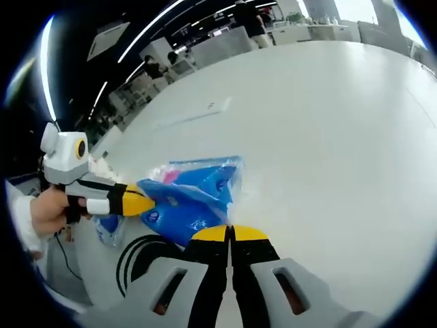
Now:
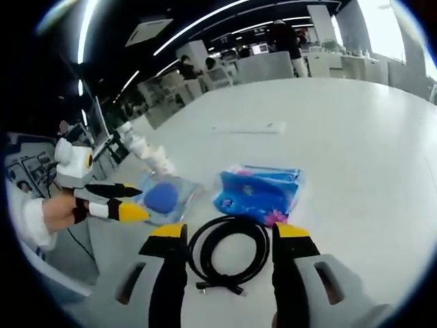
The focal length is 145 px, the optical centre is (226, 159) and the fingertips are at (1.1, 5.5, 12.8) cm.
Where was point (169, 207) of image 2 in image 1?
[113, 225]
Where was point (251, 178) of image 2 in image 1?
[168, 187]
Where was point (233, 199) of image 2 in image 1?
[159, 211]
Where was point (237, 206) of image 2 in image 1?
[164, 219]
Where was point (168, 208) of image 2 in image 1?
[113, 226]
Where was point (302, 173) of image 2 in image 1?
[238, 160]
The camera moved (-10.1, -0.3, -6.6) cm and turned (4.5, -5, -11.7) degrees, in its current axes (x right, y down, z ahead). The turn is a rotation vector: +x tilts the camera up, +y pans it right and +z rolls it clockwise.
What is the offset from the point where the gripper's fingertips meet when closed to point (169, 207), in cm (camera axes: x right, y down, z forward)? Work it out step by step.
Same point in image 1: (113, 225)
Lens distortion: too large to triangulate
Depth: about 26.5 cm
Right of the camera: about -11.5 cm
Down from the camera: about 9.7 cm
Offset = (right, down, depth) - fingertips = (-11.5, 9.7, 26.5) - (1.1, 5.5, 12.8) = (-12.6, 4.2, 13.7) cm
Between the fingers? no
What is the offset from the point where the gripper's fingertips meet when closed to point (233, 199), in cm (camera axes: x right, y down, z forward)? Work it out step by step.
Same point in image 1: (159, 211)
Lens distortion: too large to triangulate
Depth: about 23.9 cm
Right of the camera = (x - centre x) * depth / focal length = (233 - 226) * 23.9 / 145 = 1.2 cm
Down from the camera = (y - centre y) * depth / focal length = (199 - 159) * 23.9 / 145 = 6.6 cm
Offset = (right, down, depth) - fingertips = (1.2, 6.6, 23.9) - (1.1, 5.5, 12.8) = (0.1, 1.1, 11.1) cm
Between the fingers? no
